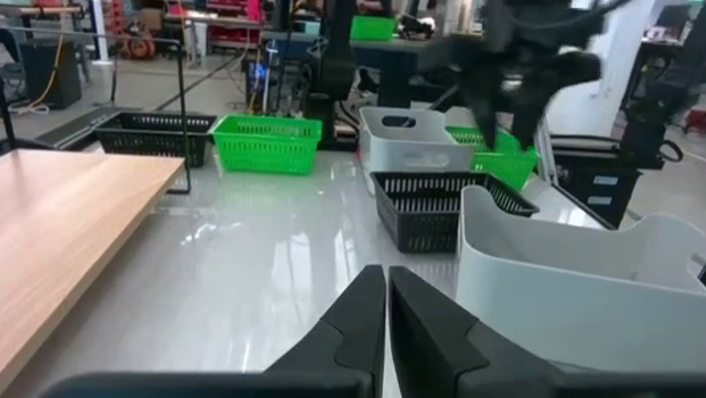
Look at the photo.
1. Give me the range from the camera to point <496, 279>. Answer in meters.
Around 0.29m.
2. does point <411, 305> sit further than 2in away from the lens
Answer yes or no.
yes
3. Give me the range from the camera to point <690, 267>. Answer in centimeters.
That's 38cm.
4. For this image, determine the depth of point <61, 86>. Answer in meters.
Point <61, 86> sits about 2.76m away.
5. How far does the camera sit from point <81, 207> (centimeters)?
The depth is 38cm.
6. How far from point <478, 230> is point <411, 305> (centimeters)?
The distance is about 34cm.
